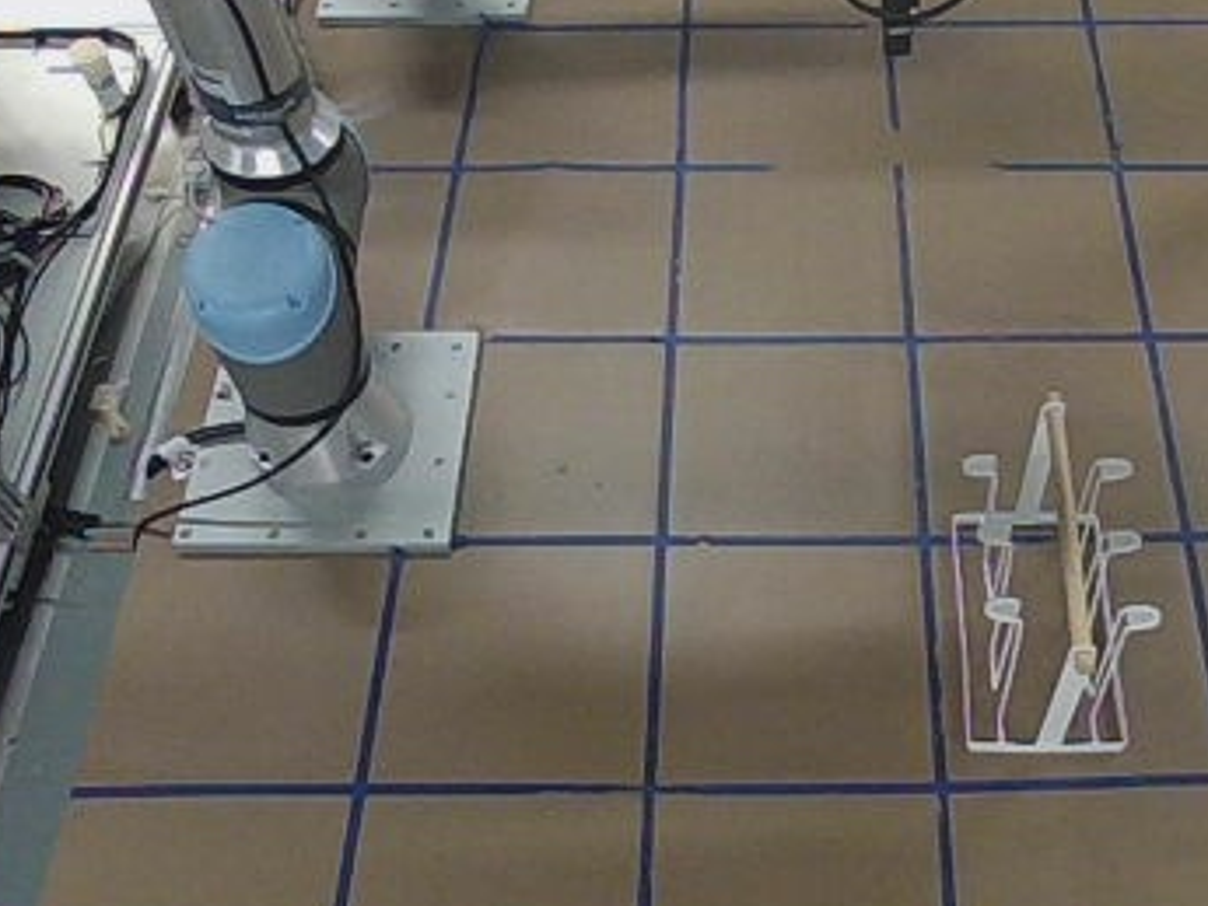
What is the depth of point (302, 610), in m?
1.150
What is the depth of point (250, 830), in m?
1.051
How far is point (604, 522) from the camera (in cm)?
119.2
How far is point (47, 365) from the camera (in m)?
2.137
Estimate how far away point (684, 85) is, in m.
1.498
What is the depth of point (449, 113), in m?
1.469
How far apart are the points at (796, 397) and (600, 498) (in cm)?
21.9
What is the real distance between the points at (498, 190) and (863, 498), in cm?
55.6
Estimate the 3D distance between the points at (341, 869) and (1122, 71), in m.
1.210
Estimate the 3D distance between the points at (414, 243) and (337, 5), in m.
0.414
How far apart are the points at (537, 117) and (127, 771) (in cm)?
83.9
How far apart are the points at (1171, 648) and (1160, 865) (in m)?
0.198
